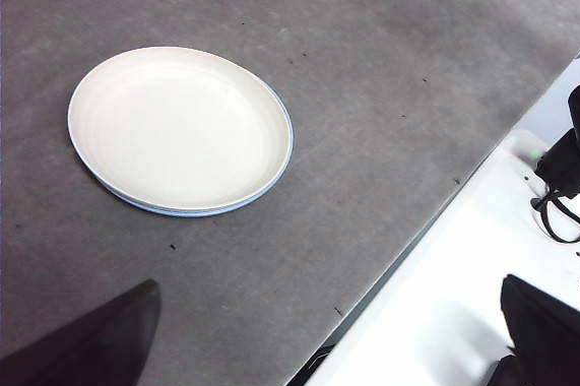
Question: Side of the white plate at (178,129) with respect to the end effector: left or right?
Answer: Left.

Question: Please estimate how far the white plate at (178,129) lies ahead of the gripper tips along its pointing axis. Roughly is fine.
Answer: ~36 centimeters.

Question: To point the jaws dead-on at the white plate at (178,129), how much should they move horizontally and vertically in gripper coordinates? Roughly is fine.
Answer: 16 centimeters left, 5 centimeters down.

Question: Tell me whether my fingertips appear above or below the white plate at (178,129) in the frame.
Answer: Below.

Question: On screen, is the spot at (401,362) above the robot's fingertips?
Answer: No.

